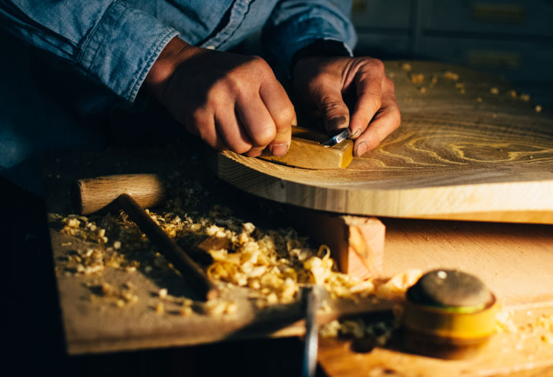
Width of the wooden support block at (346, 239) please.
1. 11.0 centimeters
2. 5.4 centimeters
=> 2.
